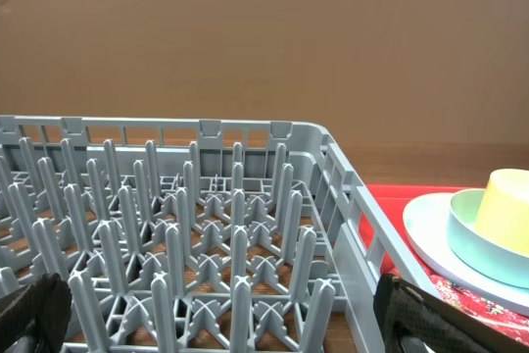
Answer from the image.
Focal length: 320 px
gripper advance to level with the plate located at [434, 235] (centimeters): 21.4
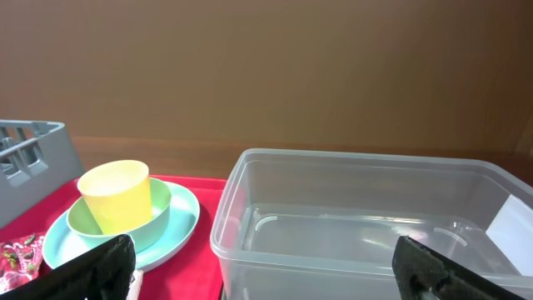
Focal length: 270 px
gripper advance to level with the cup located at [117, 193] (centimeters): 16.3
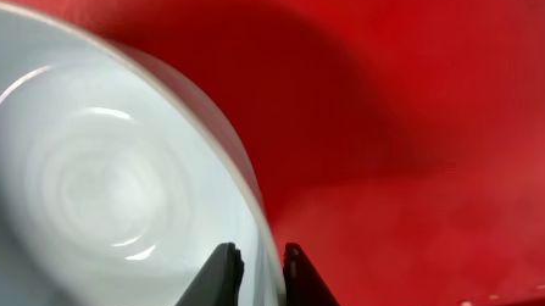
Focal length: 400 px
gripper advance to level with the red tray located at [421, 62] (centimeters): 3.1
